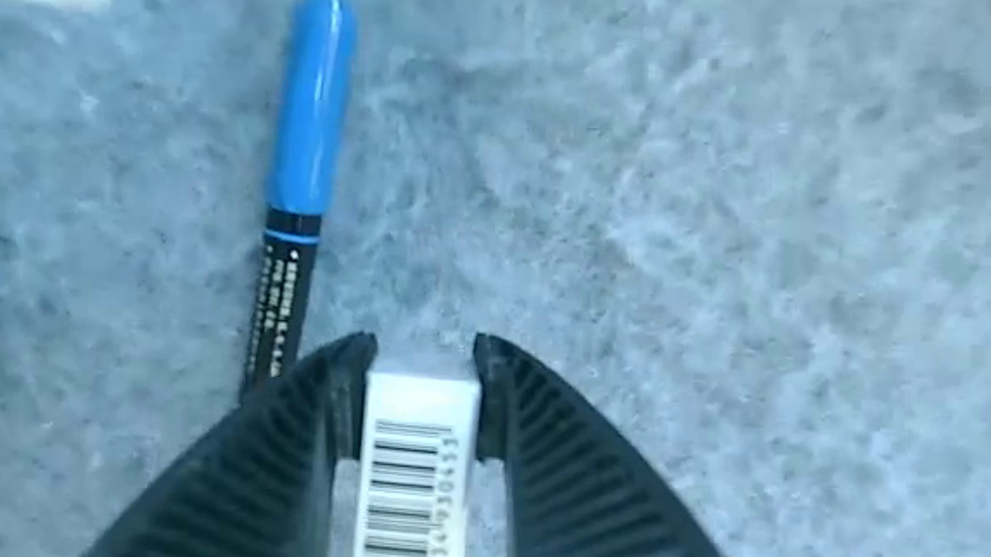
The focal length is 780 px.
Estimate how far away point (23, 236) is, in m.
0.164
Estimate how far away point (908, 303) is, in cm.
17.1
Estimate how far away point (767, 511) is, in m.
0.176
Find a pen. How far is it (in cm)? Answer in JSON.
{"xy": [301, 179], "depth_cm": 15.5}
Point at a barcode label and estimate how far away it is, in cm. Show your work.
Pixel: (405, 490)
Edges: (359, 498), (466, 507)
Size in pixels = √((466 - 359)² + (507 - 498)²) = 107 px
True size ≈ 1.6 cm
Distance = focal length × true size / size in pixels = 780 × 1.6 / 107 = 11.7 cm
